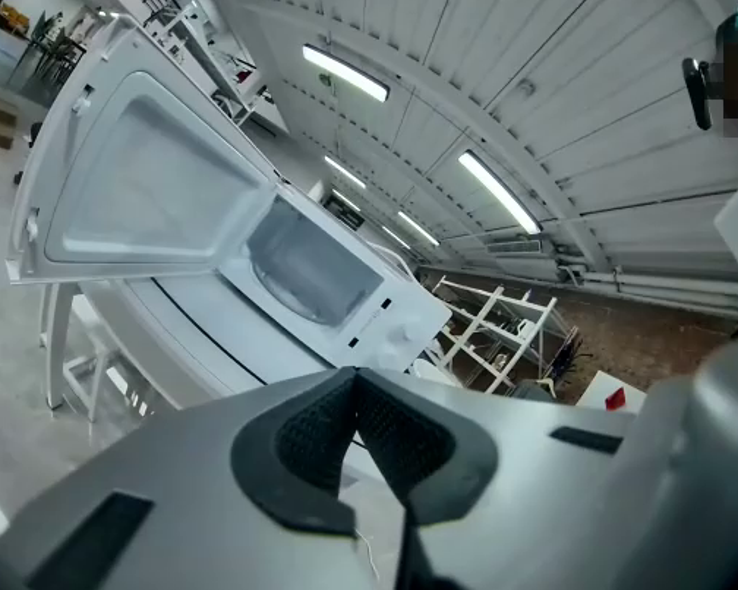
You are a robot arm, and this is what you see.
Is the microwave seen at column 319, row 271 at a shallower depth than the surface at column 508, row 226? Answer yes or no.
Yes.
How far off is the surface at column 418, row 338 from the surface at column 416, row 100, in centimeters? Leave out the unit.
261
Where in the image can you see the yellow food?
Not found.
